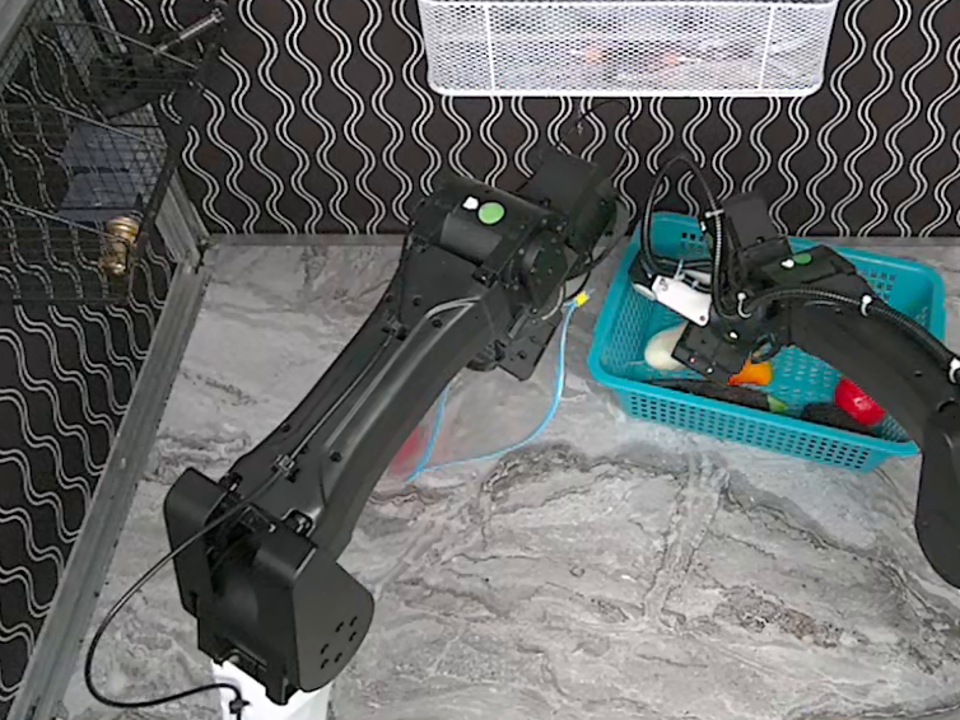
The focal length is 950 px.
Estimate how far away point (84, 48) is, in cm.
96.8
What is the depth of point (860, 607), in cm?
92.8
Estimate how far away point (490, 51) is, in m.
0.900
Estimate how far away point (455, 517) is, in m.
0.982
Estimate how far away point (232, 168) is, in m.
1.188
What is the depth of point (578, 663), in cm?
88.9
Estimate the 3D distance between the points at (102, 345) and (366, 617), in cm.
68.9
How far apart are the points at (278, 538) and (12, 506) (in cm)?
58.0
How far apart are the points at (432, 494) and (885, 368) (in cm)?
51.9
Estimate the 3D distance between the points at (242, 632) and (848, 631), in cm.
59.7
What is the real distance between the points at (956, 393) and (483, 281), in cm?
32.7
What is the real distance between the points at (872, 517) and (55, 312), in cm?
86.3
